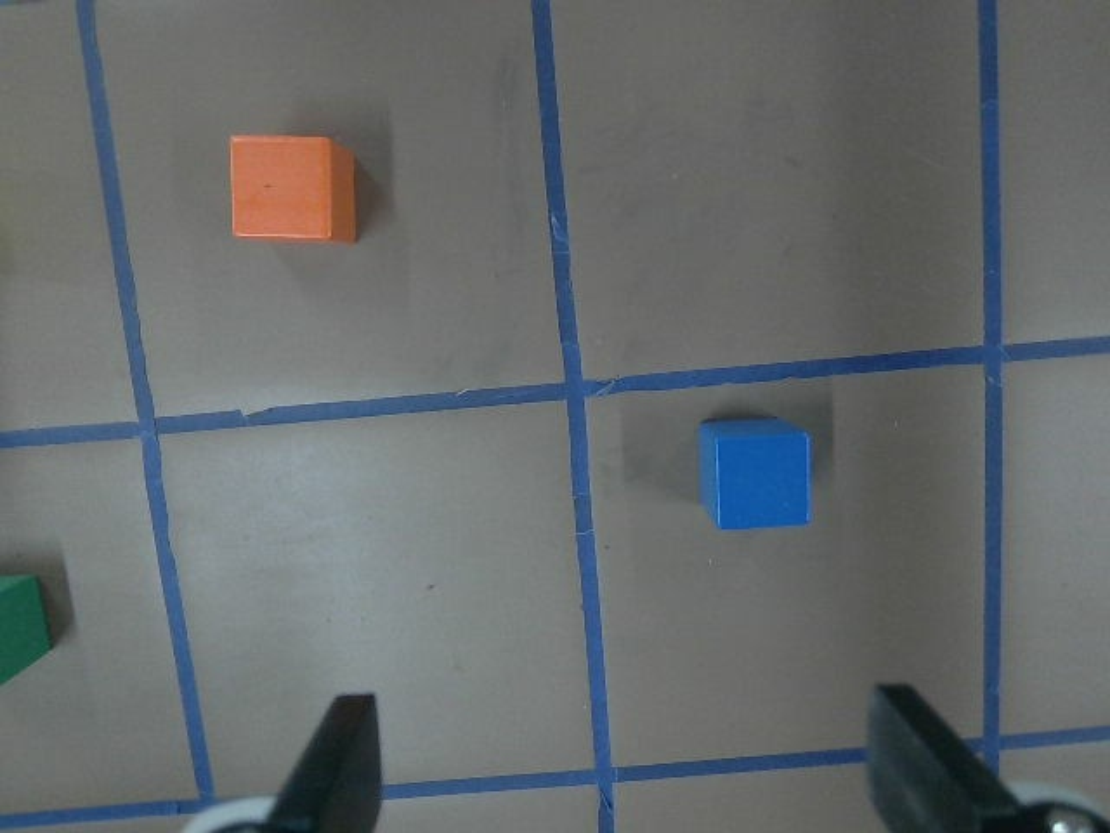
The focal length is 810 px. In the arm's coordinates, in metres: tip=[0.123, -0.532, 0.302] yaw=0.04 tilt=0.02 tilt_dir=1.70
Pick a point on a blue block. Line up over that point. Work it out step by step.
Blue block: pixel (753, 459)
Where the gripper would land: (582, 470)
Gap right in the picture ≈ 0.088 m
Gap up in the picture ≈ 0.012 m
Picture right, in the arm's axes = (cos(yaw), sin(yaw)) = (cos(0.04), sin(0.04)) = (0.999, 0.040)
Picture up, in the arm's axes = (-sin(yaw), cos(yaw)) = (-0.040, 0.999)
Move = gap right · picture right + gap up · picture up = 0.088 · (0.999, 0.040) + 0.012 · (-0.040, 0.999) = (0.087, 0.016) m
Goal = tip + move = (0.123, -0.532) + (0.087, 0.016) = (0.210, -0.516) m
Length of the move = √(0.087² + 0.016²) = 0.088 m
Lined up to begin with (within 0.02 m)? 0.088 ≥ 0.02, so no
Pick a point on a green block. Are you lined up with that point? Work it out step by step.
Green block: pixel (25, 637)
Where the gripper would land: (582, 470)
Gap right in the picture ≈ -0.325 m
Gap up in the picture ≈ -0.088 m
Picture right, in the arm's axes = (cos(yaw), sin(yaw)) = (cos(0.04), sin(0.04)) = (0.999, 0.040)
Picture up, in the arm's axes = (-sin(yaw), cos(yaw)) = (-0.040, 0.999)
Move = gap right · picture right + gap up · picture up = -0.325 · (0.999, 0.040) + (-0.088) · (-0.040, 0.999) = (-0.321, -0.101) m
Goal = tip + move = (0.123, -0.532) + (-0.321, -0.101) = (-0.198, -0.633) m
Length of the move = √((-0.321)² + (-0.101)²) = 0.337 m
Lined up (within 0.02 m)? 0.337 ≥ 0.02, so no
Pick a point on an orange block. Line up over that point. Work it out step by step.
Orange block: pixel (290, 181)
Where the gripper would land: (582, 470)
Gap right in the picture ≈ -0.140 m
Gap up in the picture ≈ 0.156 m
Picture right, in the arm's axes = (cos(yaw), sin(yaw)) = (cos(0.04), sin(0.04)) = (0.999, 0.040)
Picture up, in the arm's axes = (-sin(yaw), cos(yaw)) = (-0.040, 0.999)
Move = gap right · picture right + gap up · picture up = -0.140 · (0.999, 0.040) + 0.156 · (-0.040, 0.999) = (-0.146, 0.150) m
Goal = tip + move = (0.123, -0.532) + (-0.146, 0.150) = (-0.023, -0.382) m
Length of the move = √((-0.146)² + 0.150²) = 0.209 m
Lined up to begin with (within 0.02 m)? 0.209 ≥ 0.02, so no
